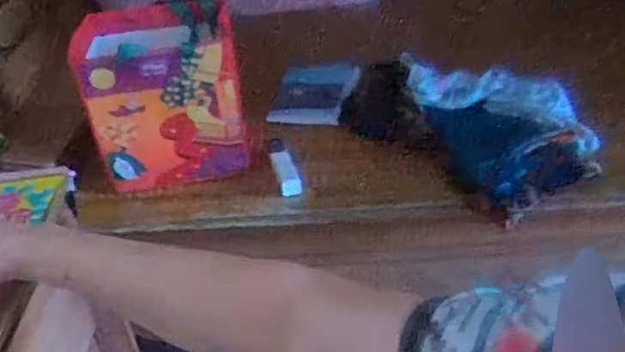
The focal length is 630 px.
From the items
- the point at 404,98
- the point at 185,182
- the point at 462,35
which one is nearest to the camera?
the point at 185,182

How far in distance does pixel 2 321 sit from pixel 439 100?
2.930 ft

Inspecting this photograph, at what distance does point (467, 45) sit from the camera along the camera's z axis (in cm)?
132.3

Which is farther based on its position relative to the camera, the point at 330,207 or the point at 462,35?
the point at 462,35

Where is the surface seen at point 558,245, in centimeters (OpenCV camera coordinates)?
(40.5, 11.5, 103.8)

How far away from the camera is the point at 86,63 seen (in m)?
0.958

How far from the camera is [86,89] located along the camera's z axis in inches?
38.82

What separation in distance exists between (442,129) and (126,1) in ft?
4.483

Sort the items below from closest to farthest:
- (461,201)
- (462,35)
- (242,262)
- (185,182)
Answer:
(242,262)
(461,201)
(185,182)
(462,35)

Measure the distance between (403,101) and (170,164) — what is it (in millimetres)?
447

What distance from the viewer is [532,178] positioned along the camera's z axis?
38.45 inches

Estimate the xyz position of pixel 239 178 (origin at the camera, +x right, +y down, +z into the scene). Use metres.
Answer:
(-0.126, 0.004, 1.082)

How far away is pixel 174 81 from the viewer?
0.988 meters

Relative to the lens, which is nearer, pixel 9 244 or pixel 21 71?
pixel 9 244

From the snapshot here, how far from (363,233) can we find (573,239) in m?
0.344

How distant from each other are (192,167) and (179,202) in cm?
6.5

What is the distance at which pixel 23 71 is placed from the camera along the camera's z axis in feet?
4.703

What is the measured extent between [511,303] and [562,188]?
2.360ft

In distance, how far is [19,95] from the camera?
1.414m

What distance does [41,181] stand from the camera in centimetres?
64.1

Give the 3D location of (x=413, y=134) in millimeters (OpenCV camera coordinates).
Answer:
(184, -76, 1150)

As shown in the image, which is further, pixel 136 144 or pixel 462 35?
pixel 462 35

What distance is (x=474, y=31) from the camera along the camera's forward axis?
4.395 ft
